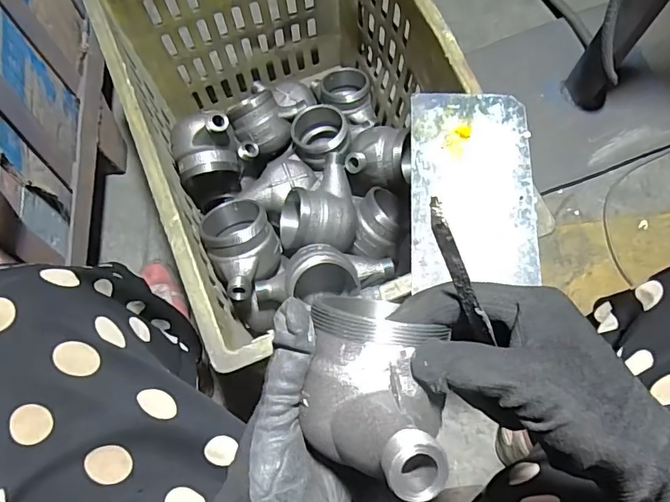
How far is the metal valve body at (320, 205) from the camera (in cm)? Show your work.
Edges: (338, 152), (338, 250)
True span ≈ 12.7 cm
Span in the image = 250 - 152 = 98 px
Focal length ≈ 500 px
Depth = focal length * true span / span in the image = 500 * 12.7 / 98 = 64.8 cm
